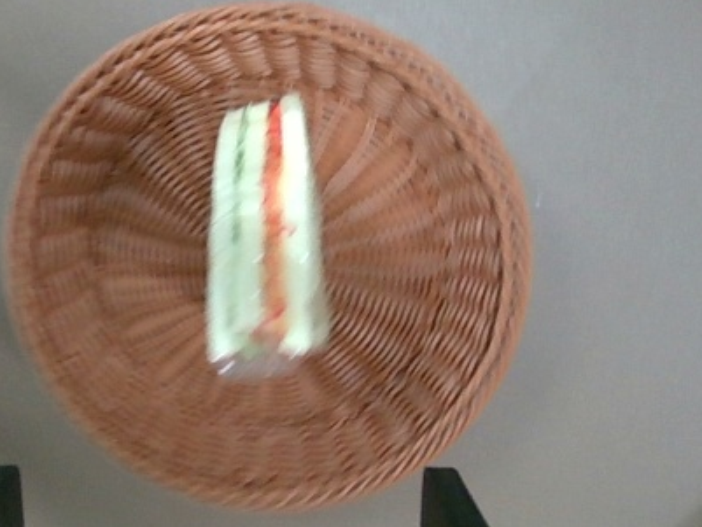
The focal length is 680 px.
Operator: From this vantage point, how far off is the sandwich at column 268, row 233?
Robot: About 32.6 centimeters.
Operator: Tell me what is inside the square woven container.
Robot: The container is round, not square; it holds a wrapped sandwich.
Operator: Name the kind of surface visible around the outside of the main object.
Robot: A plain grey surface
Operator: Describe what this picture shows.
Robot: A wrapped sandwich with green and red fillings lies in a round brown woven basket, with two dark gripper tips at the bottom edge of the view.
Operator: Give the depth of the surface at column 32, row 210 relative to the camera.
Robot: About 36.6 centimeters.
